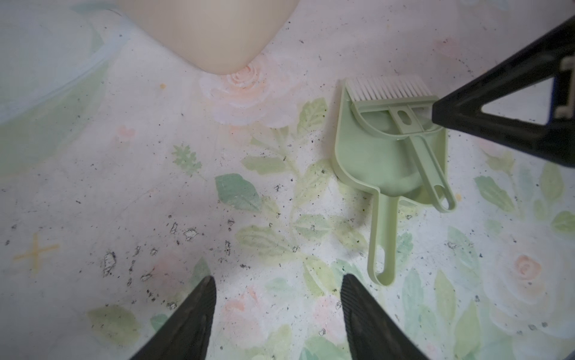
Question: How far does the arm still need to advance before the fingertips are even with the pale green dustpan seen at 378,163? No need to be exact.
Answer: 14 centimetres.

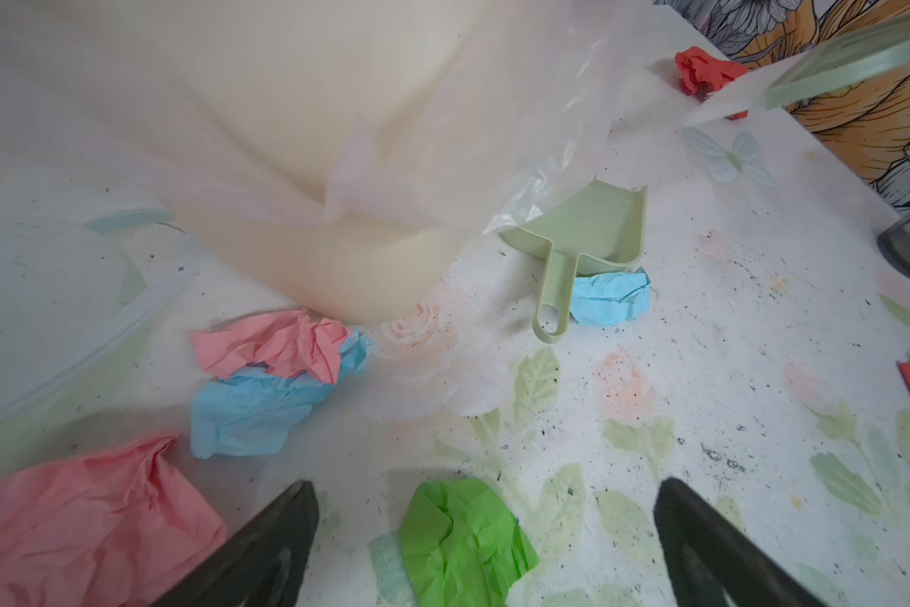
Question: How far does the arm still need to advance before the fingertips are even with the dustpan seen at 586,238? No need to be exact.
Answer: 23 centimetres.

